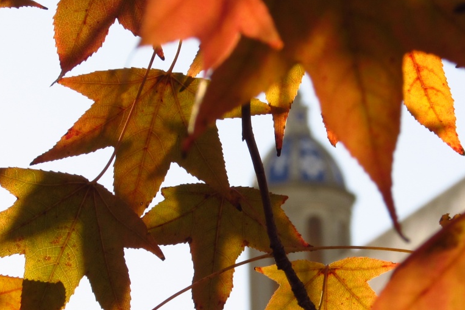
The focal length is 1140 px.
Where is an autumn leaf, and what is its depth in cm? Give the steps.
Location: (141, 130)
Endpoints: (61, 83), (225, 173)
Apparent size = sqrt((225 - 61)**2 + (173 - 83)**2) = 187 px
Actual size ~ 13.7 cm
Depth = focal length * actual size / apparent size = 1140 * 13.7 / 187 = 83.5 cm
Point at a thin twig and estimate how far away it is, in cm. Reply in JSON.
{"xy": [303, 293], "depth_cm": 84.1}
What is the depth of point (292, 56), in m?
0.60
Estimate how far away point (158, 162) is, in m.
0.83
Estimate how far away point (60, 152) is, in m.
0.83
